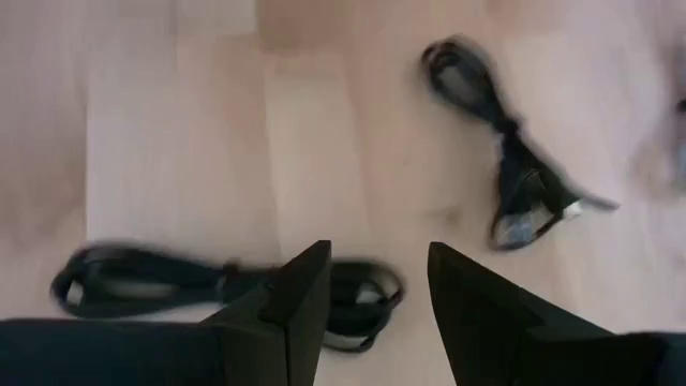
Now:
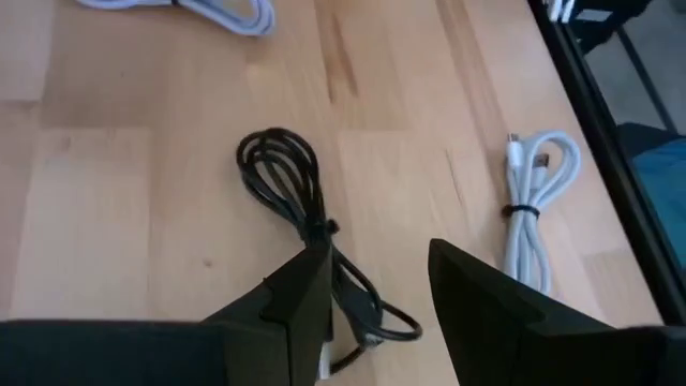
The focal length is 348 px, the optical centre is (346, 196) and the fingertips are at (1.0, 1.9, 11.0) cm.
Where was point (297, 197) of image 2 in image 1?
[479, 100]
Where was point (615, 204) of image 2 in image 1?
out of view
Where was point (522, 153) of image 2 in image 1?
out of view
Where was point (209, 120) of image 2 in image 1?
[387, 37]
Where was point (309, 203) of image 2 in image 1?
[492, 103]
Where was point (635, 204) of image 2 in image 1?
out of view
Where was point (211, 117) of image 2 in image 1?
[389, 34]
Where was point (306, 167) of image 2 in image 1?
[484, 72]
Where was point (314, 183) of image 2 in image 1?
[492, 85]
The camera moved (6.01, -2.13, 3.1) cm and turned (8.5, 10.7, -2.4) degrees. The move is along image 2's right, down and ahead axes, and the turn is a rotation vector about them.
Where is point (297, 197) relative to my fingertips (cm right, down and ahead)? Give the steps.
Match in image 1: (479, 100)
Lens distortion: small
With the camera's turn undone = (479, 100) rotated by (-8.5, -10.7, 2.4) degrees = (409, 161)
Parallax in x = 409 − 297 = 112 px
Pixels from centre = 409 − 346 = 63 px
Depth = (focal length × move right − pixels from centre × move ahead) ÷ parallax = (348 × 6.01 − 63 × 3.1) ÷ 112 = (2091.48 − 195.3) ÷ 112 = 1896.18 ÷ 112 = 16.9 cm
Right of the camera = (x − centre x) × depth ÷ focal length = (297 − 346) × 16.9 ÷ 348 = -2.4 cm
Down from the camera = (y − centre y) × depth ÷ focal length = (197 − 196) × 16.9 ÷ 348 = 0.0 cm
Offset = (right, down, depth) − fingertips = (-2.4, 0.0, 16.9) − (1.0, 1.9, 11.0) = (-3.4, -1.9, 5.9) cm
Between the fingers? no
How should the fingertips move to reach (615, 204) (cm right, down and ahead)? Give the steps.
Match in image 1: out of view, so can't triangulate
Depth by eye ≈ 23.7 cm
Right of the camera ≈ 18.6 cm
Down from the camera ≈ 0.5 cm
Offset = (right, down, depth) − fingertips = (18.6, 0.5, 23.7) − (1.0, 1.9, 11.0) = (17.6, -1.4, 12.7) cm
Between the fingers? no
